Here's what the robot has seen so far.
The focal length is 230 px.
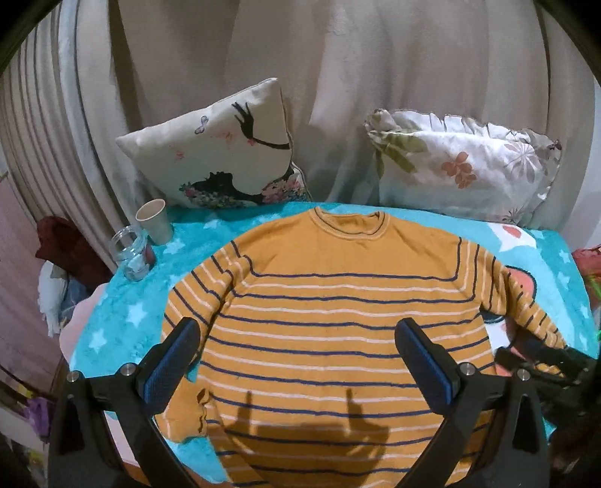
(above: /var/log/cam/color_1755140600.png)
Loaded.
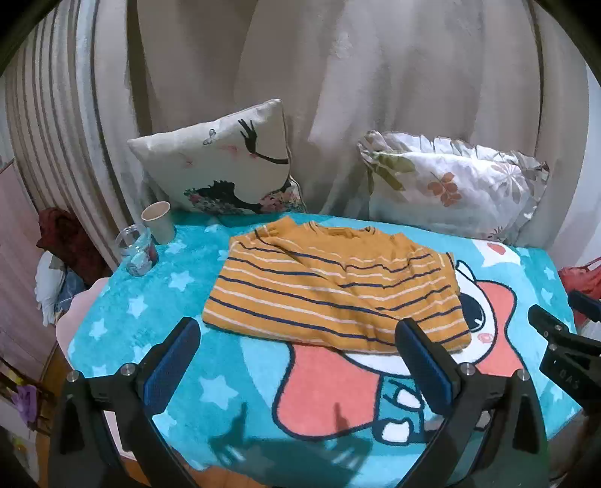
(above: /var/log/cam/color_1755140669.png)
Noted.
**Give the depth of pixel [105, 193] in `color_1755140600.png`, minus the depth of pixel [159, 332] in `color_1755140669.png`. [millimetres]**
159 mm.

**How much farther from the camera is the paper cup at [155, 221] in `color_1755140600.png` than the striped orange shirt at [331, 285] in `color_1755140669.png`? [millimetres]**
88 mm.

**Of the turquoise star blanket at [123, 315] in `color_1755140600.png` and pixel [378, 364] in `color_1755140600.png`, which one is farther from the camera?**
The turquoise star blanket at [123, 315] in `color_1755140600.png`.

